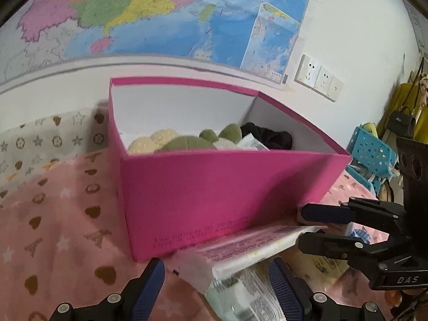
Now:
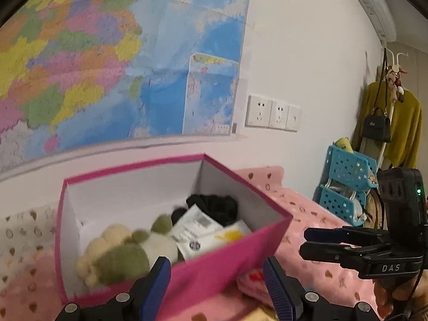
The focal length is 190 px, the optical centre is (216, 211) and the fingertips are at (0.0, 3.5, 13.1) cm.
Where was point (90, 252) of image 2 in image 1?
[135, 149]
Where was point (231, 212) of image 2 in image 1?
[286, 145]
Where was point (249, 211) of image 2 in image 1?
[303, 147]
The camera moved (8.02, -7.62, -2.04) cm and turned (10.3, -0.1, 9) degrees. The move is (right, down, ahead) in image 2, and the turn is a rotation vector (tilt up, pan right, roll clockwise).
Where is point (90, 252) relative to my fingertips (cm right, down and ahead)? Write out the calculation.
Same point in image 1: (135, 149)
Lens distortion: too large to triangulate
Depth by eye: about 22.3 cm
Right of the camera: about -18.0 cm
Down from the camera: about 5.8 cm
From the fingertips = (right, down, depth) - fingertips = (-18.0, 5.8, 22.3) - (0.0, 3.5, 13.1) = (-18.0, 2.3, 9.2) cm
Between the fingers? no
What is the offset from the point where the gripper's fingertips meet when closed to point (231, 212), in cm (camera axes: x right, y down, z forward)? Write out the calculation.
Same point in image 1: (286, 145)
Lens distortion: too large to triangulate
Depth by eye: about 34.2 cm
Right of the camera = (x - centre x) * depth / focal length = (231 - 216) * 34.2 / 190 = 2.7 cm
Down from the camera = (y - centre y) * depth / focal length = (212 - 211) * 34.2 / 190 = 0.2 cm
From the fingertips = (right, down, depth) - fingertips = (2.7, 0.2, 34.2) - (0.0, 3.5, 13.1) = (2.7, -3.3, 21.1) cm
Between the fingers? no
